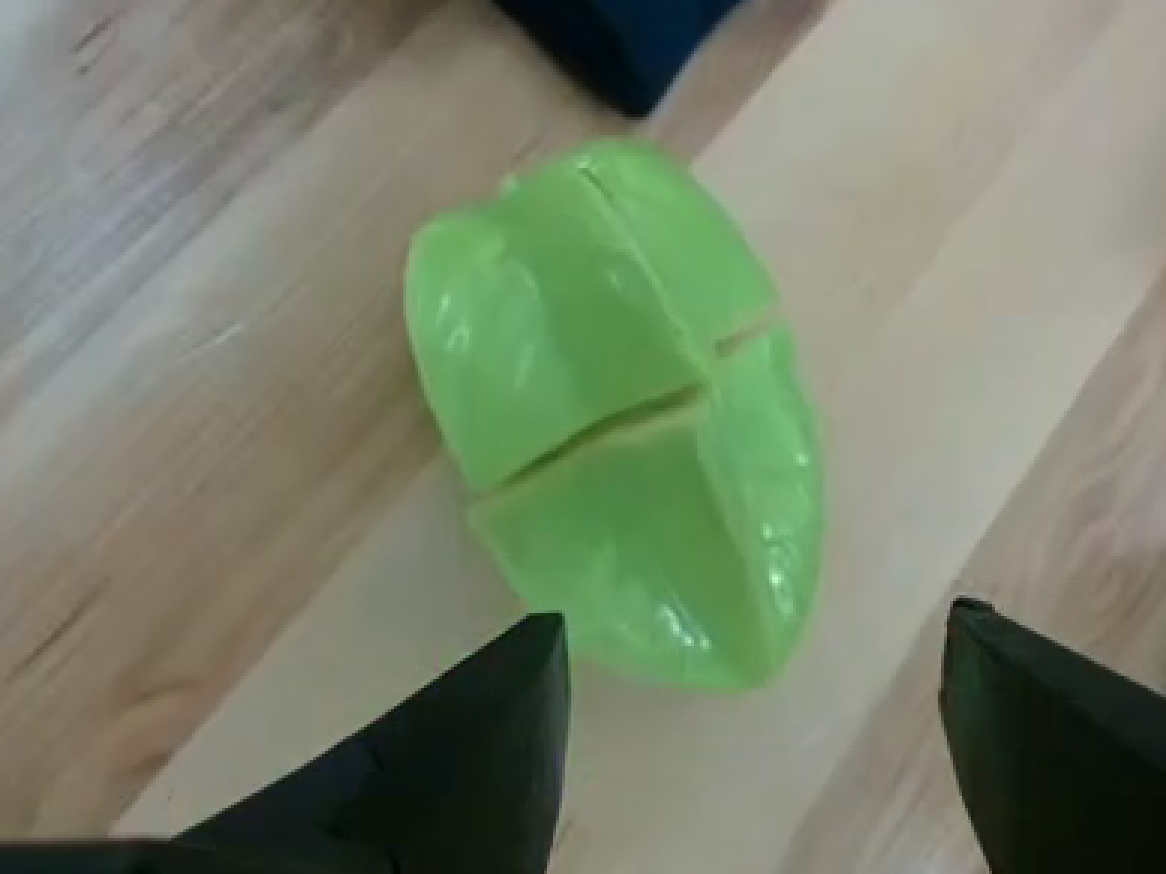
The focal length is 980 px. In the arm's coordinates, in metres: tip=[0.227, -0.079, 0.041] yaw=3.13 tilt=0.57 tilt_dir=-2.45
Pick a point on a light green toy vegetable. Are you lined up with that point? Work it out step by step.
Light green toy vegetable: pixel (605, 361)
Where the gripper would land: (664, 628)
Offset right in the image ≈ -0.011 m
Offset up in the image ≈ 0.034 m
Image right, in the arm's axes = (cos(yaw), sin(yaw)) = (cos(3.13), sin(3.13)) = (-1.000, 0.012)
Image up, in the arm's axes = (-sin(yaw), cos(yaw)) = (-0.012, -1.000)
Move = offset right × image right + offset up × image up = -0.011 × (-1.000, 0.012) + 0.034 × (-0.012, -1.000) = (0.011, -0.034) m
Target = tip + move = (0.227, -0.079) + (0.011, -0.034) = (0.238, -0.113) m
Distance to move = √(0.011² + (-0.034)²) = 0.036 m
Lined up (within 0.02 m)? 0.036 ≥ 0.02, so no
